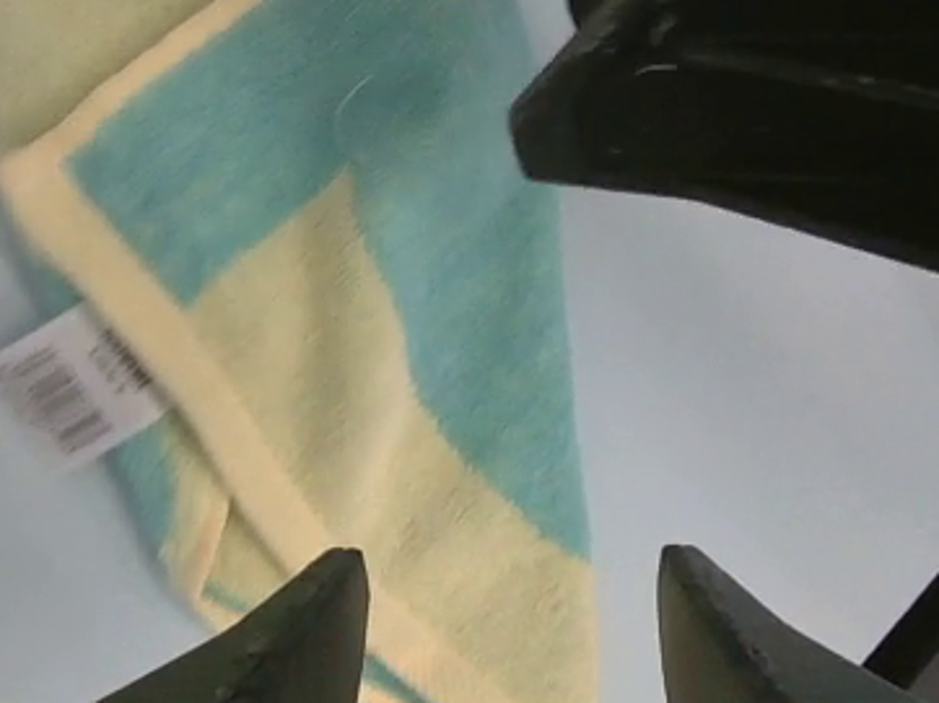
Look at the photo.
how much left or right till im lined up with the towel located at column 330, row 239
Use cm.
Looks like 4.4 centimeters left.
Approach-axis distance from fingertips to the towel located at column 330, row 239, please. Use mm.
That'd be 119 millimeters.
